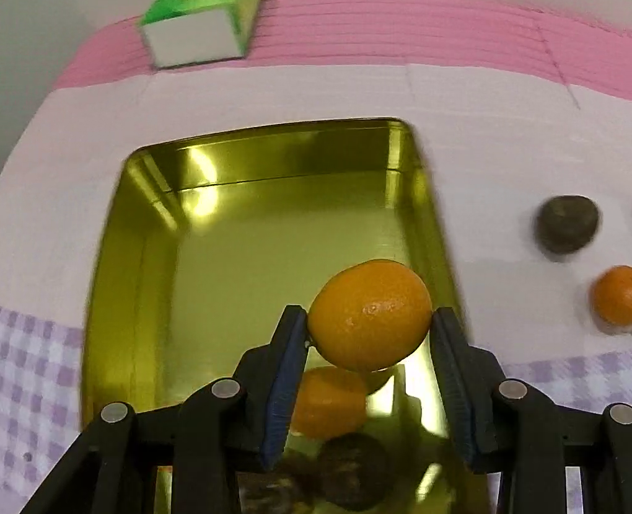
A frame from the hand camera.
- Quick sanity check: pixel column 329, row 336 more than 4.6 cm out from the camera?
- Yes.
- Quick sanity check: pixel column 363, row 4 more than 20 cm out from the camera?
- Yes.
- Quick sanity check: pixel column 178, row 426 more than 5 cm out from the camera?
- Yes.
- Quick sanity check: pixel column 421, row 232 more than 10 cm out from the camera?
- Yes.
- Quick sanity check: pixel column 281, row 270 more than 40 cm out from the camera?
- No.
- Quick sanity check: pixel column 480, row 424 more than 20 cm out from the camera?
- No.
